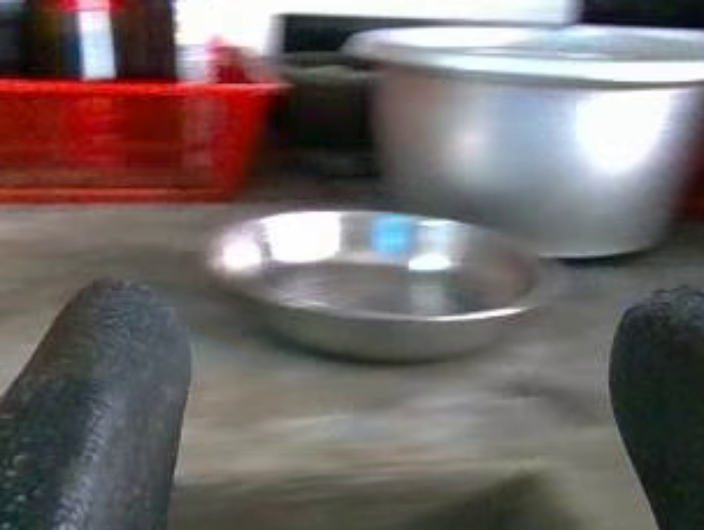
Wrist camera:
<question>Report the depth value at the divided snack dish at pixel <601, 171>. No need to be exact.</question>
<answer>divided snack dish not found</answer>
